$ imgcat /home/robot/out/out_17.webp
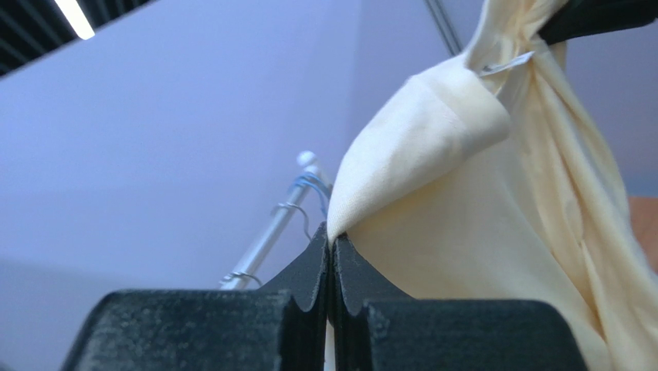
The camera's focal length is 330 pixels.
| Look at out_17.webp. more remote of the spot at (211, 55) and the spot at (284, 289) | the spot at (211, 55) |
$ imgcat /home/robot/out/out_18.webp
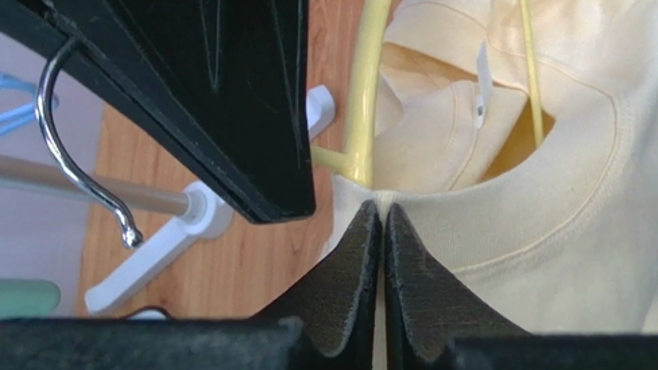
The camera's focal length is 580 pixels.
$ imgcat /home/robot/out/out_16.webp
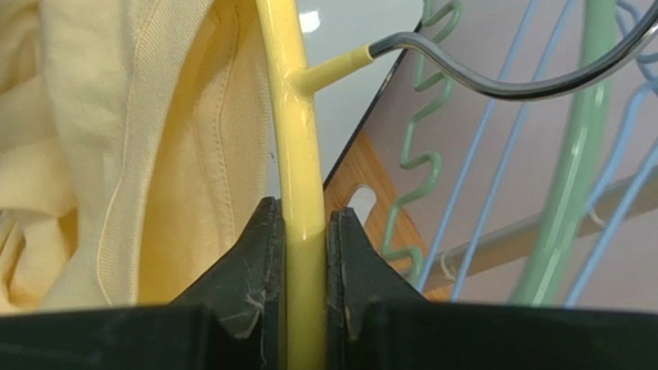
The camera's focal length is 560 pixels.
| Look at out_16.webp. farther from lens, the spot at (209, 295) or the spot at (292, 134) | the spot at (292, 134) |
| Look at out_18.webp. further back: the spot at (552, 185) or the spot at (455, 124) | the spot at (455, 124) |
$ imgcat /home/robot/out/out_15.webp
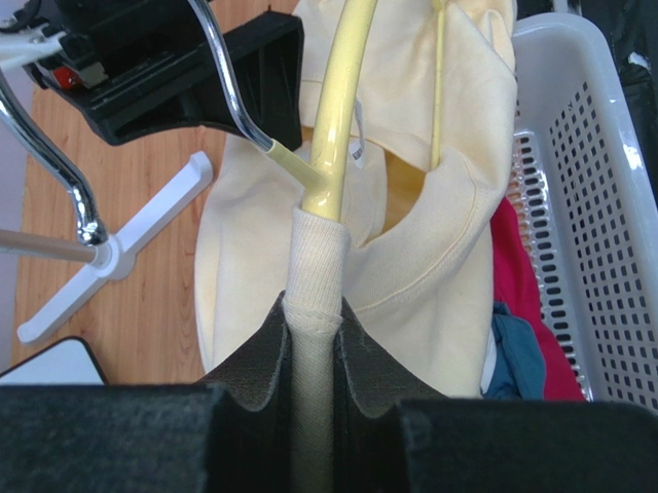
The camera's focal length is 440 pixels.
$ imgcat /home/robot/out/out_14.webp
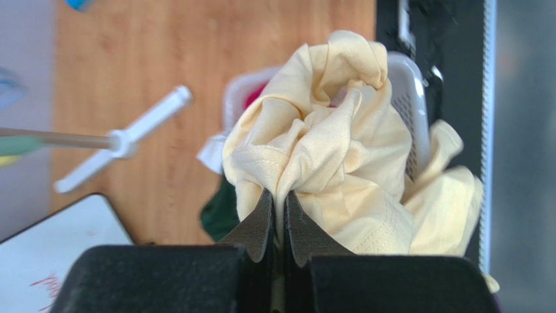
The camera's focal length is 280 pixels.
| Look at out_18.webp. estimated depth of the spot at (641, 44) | 227 millimeters |
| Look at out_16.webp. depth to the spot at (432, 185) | 674 millimeters |
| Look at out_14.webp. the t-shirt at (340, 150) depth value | 141 millimeters |
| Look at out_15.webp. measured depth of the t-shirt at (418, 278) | 185 millimeters |
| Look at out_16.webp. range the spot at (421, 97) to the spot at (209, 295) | 614 millimeters |
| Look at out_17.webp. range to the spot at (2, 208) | 556 millimeters |
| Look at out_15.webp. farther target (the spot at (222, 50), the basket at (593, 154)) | the basket at (593, 154) |
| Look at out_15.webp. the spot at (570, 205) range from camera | 359 millimeters |
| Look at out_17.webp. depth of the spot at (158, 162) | 653 millimeters |
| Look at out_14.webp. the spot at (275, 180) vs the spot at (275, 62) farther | the spot at (275, 62) |
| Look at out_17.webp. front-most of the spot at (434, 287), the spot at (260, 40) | the spot at (434, 287) |
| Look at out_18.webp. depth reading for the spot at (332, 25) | 595 millimeters |
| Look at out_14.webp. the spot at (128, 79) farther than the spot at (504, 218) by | 182 millimeters |
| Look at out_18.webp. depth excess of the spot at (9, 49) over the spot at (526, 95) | 459 millimeters |
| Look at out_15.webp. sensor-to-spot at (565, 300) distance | 360 millimeters |
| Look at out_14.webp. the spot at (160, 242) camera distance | 558 millimeters |
